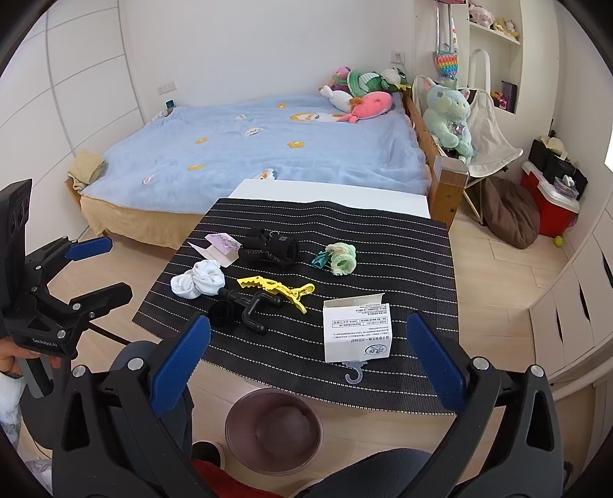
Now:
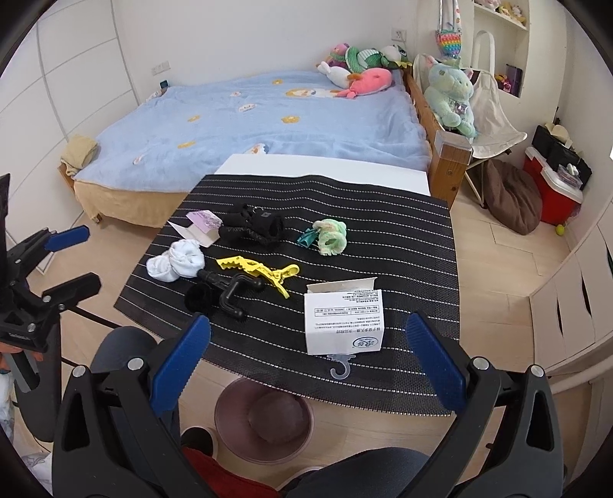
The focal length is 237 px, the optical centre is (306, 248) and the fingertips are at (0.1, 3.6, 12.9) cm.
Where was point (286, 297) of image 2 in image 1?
[304, 312]
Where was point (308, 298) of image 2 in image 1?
[326, 312]
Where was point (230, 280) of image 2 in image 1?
[251, 298]
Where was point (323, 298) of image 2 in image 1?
[339, 312]
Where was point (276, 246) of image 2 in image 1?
[292, 268]
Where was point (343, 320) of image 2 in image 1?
[357, 330]
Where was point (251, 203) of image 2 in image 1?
[268, 228]
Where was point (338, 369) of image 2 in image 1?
[352, 375]
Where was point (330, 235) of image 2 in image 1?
[342, 257]
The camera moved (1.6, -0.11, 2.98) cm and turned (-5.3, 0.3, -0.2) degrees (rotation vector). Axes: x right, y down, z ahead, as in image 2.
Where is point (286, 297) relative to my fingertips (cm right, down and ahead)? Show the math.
Same point in image 1: (304, 312)
Lens distortion: small
Without the rotation = (304, 312) rotated by (5.3, -0.3, 0.2) degrees = (303, 289)
Disparity in x = 303 - 286 = 17 px
Pixels from centre = 303 - 306 = -3 px
Depth = (focal length * move right - pixels from centre * move ahead) / disparity = (237 * 1.6 - (-3) * 2.98) / 17 = (379.2 - (-8.94)) / 17 = 388.14 / 17 = 22.8 cm
Right of the camera = (x - centre x) * depth / focal length = (286 - 306) * 22.8 / 237 = -1.9 cm
Down from the camera = (y - centre y) * depth / focal length = (297 - 248) * 22.8 / 237 = 4.7 cm
From the fingertips = (right, down, depth) - fingertips = (-1.9, 4.7, 22.8) - (0.1, 3.6, 12.9) = (-2.0, 1.1, 9.9) cm
Between the fingers? no
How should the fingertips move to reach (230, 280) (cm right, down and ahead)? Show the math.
Same point in image 1: (251, 298)
Lens distortion: too large to triangulate
Estimated depth ≈ 24.8 cm
Right of the camera ≈ -8.3 cm
Down from the camera ≈ 3.5 cm
From the fingertips = (right, down, depth) - fingertips = (-8.3, 3.5, 24.8) - (0.1, 3.6, 12.9) = (-8.4, -0.1, 11.9) cm
Between the fingers? no
